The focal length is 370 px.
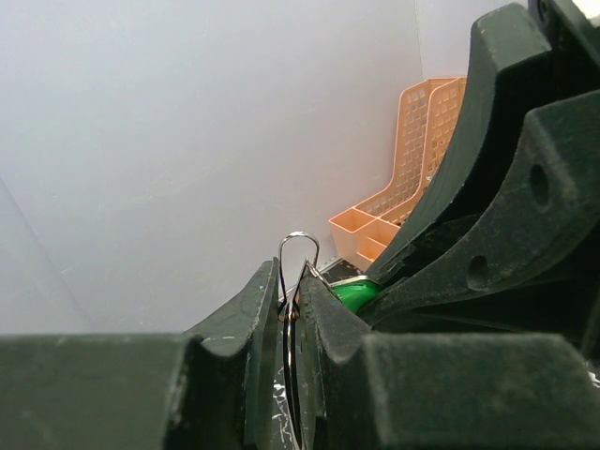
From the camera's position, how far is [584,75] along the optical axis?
6.7 cm

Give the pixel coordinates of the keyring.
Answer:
(300, 245)

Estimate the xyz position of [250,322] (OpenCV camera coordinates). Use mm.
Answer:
(-10, 22, 87)

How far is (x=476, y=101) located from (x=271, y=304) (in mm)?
77

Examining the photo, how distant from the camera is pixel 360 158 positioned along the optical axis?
774 millimetres

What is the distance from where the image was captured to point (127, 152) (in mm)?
557

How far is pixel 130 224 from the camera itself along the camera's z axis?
1.918 feet

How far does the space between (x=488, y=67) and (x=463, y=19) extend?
718 mm

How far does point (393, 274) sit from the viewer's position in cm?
13.3

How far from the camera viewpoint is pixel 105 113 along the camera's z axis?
1.735ft

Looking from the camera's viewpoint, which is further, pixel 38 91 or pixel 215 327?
pixel 38 91

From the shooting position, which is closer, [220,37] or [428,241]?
[428,241]

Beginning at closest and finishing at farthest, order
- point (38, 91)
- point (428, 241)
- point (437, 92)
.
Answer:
1. point (428, 241)
2. point (38, 91)
3. point (437, 92)

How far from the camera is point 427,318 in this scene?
0.130m

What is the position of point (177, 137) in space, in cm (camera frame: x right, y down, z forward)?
(-18.5, -14.5, 58.7)

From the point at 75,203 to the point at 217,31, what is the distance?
0.342 meters

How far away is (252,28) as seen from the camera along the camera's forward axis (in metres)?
0.594

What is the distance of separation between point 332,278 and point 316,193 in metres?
0.174
